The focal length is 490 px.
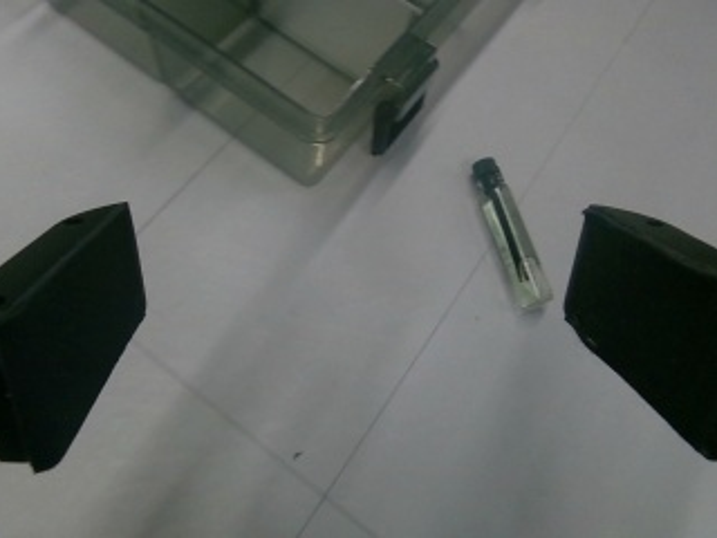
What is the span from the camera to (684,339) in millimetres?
74

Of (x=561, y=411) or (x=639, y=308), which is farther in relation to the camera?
(x=561, y=411)

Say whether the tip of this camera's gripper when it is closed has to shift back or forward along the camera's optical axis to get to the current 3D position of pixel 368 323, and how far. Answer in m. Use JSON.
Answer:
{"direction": "forward", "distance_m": 0.044}

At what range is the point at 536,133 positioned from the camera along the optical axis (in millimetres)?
186

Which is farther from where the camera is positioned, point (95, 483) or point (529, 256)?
point (529, 256)

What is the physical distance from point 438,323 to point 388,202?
0.044 metres

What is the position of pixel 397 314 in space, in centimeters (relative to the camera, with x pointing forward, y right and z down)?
(15.4, 1.2, 1.4)

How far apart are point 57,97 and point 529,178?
169 mm

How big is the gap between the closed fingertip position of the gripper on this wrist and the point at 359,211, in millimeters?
58

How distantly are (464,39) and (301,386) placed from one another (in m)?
0.150

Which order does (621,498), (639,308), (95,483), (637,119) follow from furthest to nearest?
(637,119) > (621,498) > (95,483) > (639,308)

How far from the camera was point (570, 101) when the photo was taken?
7.62 inches

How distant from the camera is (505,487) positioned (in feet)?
0.465

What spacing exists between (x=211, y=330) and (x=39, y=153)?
0.279 ft

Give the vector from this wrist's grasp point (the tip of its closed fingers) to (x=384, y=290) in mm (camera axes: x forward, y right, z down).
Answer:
(48, 11, 11)

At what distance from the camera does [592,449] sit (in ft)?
0.491

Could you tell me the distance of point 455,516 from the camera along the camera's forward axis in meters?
0.137

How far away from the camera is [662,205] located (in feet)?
0.602

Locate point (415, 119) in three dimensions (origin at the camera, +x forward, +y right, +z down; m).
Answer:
(0.180, 0.021, -0.055)

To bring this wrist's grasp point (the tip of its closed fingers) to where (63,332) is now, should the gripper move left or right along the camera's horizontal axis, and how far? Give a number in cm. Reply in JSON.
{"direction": "left", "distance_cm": 4.0}

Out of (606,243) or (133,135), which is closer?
(606,243)

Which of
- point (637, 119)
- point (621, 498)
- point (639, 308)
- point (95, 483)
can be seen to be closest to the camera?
point (639, 308)

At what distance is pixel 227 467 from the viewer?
13.1 centimetres

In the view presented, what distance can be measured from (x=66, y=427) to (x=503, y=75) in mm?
187

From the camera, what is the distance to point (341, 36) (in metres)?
0.165

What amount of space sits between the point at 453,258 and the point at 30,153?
0.475 feet

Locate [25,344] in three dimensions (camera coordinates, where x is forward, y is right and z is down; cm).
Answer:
(6.1, -4.4, 1.0)
